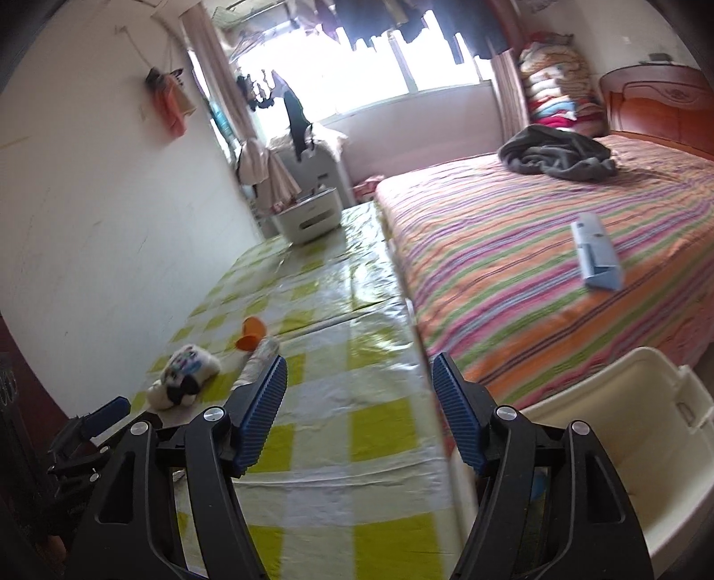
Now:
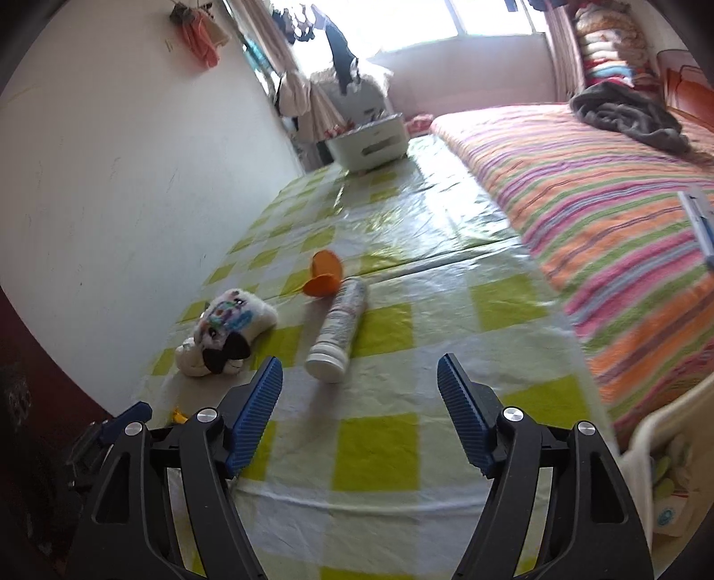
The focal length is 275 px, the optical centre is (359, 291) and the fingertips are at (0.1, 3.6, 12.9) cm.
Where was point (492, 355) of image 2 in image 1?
[350, 386]
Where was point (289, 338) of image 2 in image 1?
[228, 380]
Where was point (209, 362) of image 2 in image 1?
[172, 396]
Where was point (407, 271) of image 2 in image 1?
[310, 330]
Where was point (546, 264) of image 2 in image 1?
[425, 315]
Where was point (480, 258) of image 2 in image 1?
[363, 317]
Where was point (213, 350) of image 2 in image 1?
[174, 387]
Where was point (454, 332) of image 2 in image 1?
[329, 372]
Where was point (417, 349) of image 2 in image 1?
[302, 384]
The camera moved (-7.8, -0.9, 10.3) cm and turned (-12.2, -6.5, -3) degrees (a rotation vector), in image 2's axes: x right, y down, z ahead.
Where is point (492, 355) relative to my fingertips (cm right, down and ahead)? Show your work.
In image 1: (350, 386)
Lens distortion: too large to triangulate
Depth ~ 17.9 cm
Right of the camera ~ 9.7 cm
Down from the camera ~ 4.6 cm
From the fingertips = (right, down, depth) - fingertips = (9.7, 4.6, 17.9) - (0.1, 3.6, 12.9) = (9.6, 1.0, 5.0) cm
Would closing now pinch that exact spot? no
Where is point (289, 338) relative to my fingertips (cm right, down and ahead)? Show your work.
In image 1: (228, 380)
Lens distortion: too large to triangulate
Depth ~ 27.9 cm
Right of the camera ~ -7.3 cm
Down from the camera ~ 4.9 cm
From the fingertips = (right, down, depth) - fingertips = (-7.3, 4.9, 27.9) - (0.1, 3.6, 12.9) = (-7.4, 1.3, 15.0) cm
Would closing now pinch that exact spot? no
